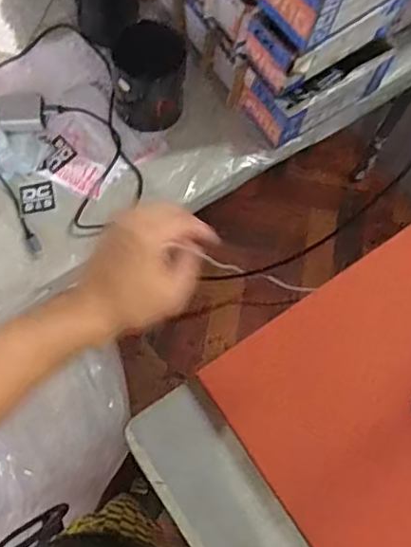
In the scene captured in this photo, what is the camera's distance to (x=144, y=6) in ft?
2.507

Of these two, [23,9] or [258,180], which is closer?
[23,9]

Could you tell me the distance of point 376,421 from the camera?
476 millimetres

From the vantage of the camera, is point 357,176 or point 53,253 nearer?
point 53,253

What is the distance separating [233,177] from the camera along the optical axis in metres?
0.676

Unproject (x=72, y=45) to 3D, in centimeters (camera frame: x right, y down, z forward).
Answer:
(-16.7, -28.6, 71.6)

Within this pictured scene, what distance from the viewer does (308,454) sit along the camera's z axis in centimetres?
47.6

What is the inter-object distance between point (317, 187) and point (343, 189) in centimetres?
6.6

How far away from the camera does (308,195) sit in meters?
1.521

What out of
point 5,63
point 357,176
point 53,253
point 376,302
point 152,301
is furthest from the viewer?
point 357,176

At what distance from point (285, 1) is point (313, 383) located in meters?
0.333

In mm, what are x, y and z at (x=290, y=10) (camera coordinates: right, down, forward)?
(75, -233, 509)

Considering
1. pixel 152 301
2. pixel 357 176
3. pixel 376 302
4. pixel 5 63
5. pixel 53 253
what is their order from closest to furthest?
pixel 152 301 → pixel 376 302 → pixel 53 253 → pixel 5 63 → pixel 357 176

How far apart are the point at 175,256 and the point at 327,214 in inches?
43.60

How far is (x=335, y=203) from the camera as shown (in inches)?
58.83

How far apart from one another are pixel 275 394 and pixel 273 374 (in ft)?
0.054

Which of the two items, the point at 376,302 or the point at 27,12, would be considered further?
the point at 27,12

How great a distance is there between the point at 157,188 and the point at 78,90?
162 mm

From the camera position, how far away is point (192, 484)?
1.526ft

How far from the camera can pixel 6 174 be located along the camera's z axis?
0.668 m

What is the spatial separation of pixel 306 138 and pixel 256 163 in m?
0.072

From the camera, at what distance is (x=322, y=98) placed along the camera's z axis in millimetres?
623

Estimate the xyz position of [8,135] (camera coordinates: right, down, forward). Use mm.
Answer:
(-234, -164, 676)
